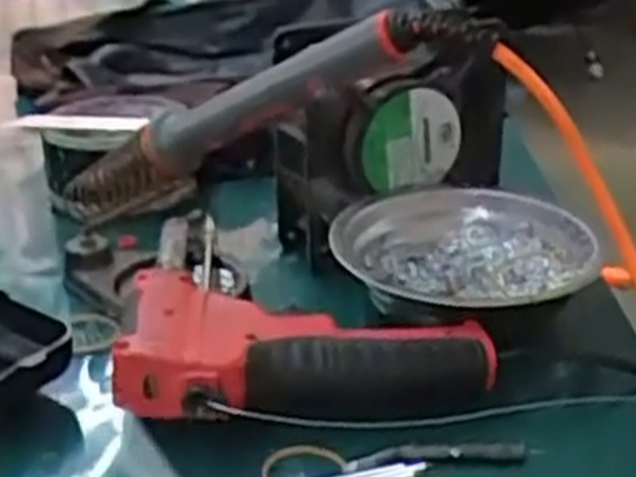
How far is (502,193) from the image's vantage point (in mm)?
541

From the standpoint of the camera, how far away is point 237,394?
1.305 ft

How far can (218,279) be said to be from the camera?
0.53 meters

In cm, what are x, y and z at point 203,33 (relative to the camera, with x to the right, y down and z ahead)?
(-9.8, -17.6, 91.1)

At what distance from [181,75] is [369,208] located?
36.6 cm

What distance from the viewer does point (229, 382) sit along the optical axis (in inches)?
15.61

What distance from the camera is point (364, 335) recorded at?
42.3 centimetres

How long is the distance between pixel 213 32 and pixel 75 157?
13.35 inches

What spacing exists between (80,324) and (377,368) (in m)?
0.17

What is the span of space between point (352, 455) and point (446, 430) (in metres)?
0.04

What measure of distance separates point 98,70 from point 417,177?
0.30 meters

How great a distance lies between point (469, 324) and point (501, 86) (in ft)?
0.54

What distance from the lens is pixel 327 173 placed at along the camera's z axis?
53.2 cm

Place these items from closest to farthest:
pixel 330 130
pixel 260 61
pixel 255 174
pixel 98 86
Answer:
1. pixel 330 130
2. pixel 255 174
3. pixel 98 86
4. pixel 260 61

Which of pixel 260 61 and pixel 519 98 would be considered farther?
pixel 260 61

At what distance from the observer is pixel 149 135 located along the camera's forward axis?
453mm

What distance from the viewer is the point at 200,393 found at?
39.1 centimetres

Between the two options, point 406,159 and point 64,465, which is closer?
point 64,465

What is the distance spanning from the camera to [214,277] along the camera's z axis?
533 mm

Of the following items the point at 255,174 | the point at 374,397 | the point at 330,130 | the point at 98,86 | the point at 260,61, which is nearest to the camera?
the point at 374,397

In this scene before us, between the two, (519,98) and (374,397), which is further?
(519,98)

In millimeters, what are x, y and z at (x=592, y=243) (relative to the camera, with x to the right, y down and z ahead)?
(128, 2, 481)

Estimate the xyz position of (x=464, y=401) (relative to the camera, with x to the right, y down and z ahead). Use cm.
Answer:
(5.7, 6.4, 40.8)
